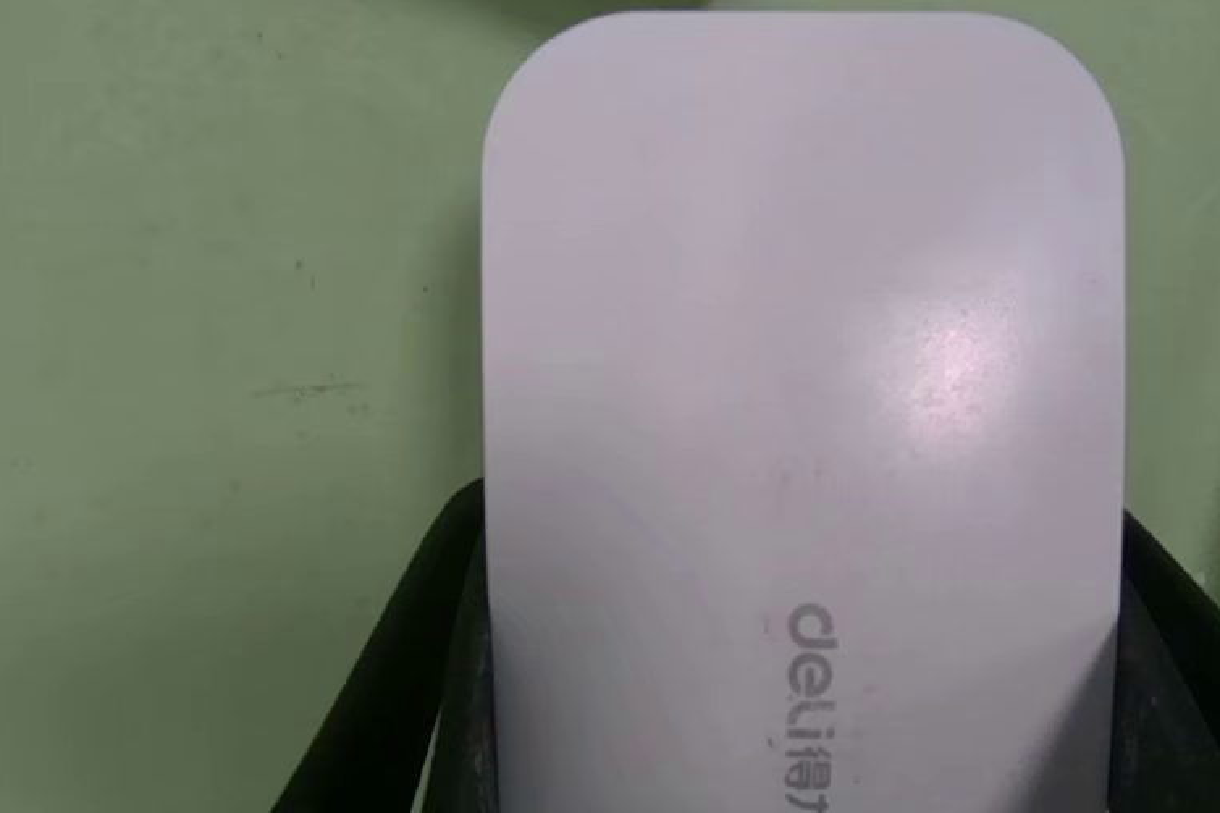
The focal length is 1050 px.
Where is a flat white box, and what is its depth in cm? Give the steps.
Location: (800, 364)
Edge pixels: (487, 556), (1120, 556)
Size in pixels = 1120 − 487 = 633 px
Physical size ≈ 6.5 cm
Distance from the camera = focal length × physical size / size in pixels = 1050 × 6.5 / 633 = 10.8 cm
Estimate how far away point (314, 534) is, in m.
0.14
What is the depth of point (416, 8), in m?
0.12
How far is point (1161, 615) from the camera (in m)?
0.11
